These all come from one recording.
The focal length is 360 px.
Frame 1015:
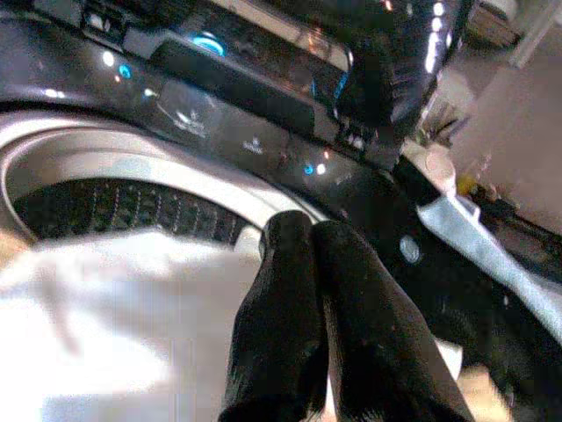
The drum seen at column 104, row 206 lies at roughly 51.4 cm from the camera.
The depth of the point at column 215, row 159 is 50.2 cm.
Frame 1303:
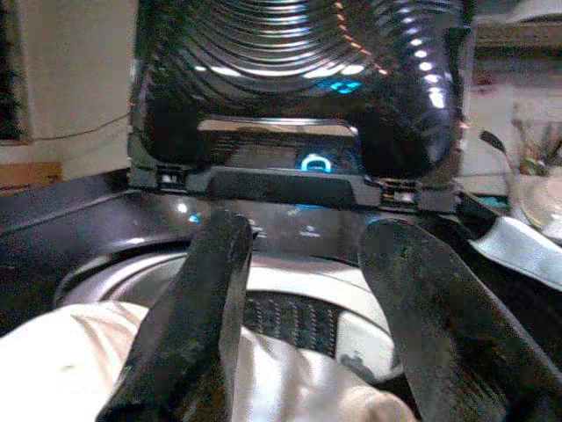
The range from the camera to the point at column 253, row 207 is 53.2 cm.
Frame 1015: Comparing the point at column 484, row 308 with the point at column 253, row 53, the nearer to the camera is the point at column 484, row 308.
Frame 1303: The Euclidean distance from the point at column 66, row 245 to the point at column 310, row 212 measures 32.3 cm.
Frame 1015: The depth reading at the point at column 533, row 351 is 21.5 cm.
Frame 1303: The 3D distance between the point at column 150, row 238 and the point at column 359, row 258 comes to 50.2 cm.
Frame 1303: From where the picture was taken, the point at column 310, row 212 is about 51.3 cm away.
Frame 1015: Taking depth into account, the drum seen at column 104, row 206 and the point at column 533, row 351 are 51.6 cm apart.
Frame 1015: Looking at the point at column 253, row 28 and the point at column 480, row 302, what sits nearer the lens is the point at column 480, row 302.
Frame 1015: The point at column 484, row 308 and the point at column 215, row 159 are 37.3 cm apart.
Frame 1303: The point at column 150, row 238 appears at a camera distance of 55.0 cm.
